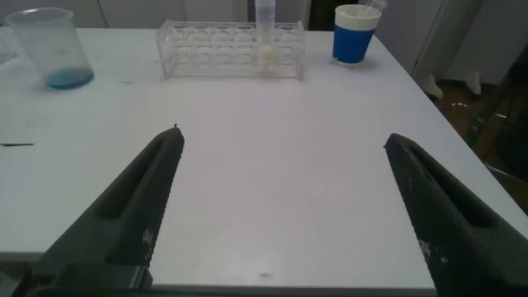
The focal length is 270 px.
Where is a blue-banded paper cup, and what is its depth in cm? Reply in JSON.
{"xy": [356, 16], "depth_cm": 47.4}
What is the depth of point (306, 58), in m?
0.520
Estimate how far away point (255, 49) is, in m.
0.443
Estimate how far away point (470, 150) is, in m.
0.333
